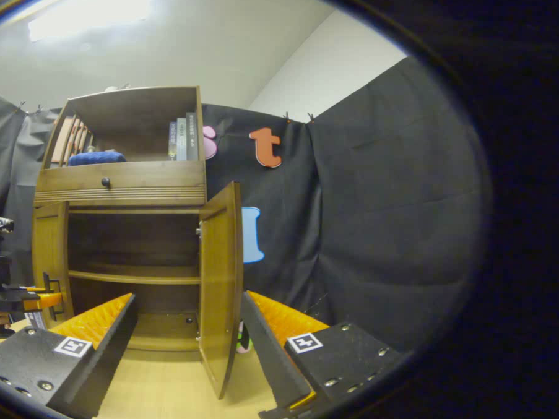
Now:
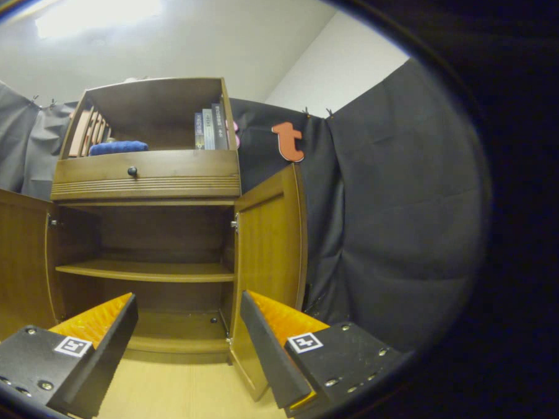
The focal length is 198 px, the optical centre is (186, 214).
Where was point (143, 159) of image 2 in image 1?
[117, 170]
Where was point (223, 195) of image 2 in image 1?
[188, 204]
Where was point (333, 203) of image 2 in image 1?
[310, 208]
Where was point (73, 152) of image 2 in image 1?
[55, 159]
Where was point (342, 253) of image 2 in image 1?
[318, 257]
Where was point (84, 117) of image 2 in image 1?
[66, 125]
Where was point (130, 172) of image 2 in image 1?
[103, 182]
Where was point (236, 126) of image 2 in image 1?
[214, 133]
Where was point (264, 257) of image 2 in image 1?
[216, 263]
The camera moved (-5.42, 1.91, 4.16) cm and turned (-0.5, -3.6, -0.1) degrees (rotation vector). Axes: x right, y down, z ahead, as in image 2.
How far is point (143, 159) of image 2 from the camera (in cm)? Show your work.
In image 1: (117, 170)
Lens distortion: too large to triangulate
Depth by eye: about 51.4 cm
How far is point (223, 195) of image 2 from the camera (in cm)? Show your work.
In image 1: (188, 204)
Lens distortion: small
Without the rotation = (188, 204) rotated by (0.5, 3.6, 0.1) degrees = (200, 202)
Parallax in x = 200 - 223 = -23 px
Pixels from centre = 200 - 186 = 14 px
Depth = (focal length * move right - pixels from centre * move ahead) / parallax = (198 * (-5.42) - 14 * 4.16) / (-23) = (-1073.16 - 58.24) / (-23) = -1131.4 / (-23) = 49.2 cm
